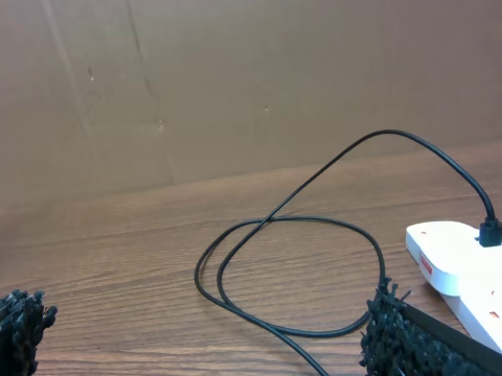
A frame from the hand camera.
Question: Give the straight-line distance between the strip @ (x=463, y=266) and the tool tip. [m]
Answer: 0.267

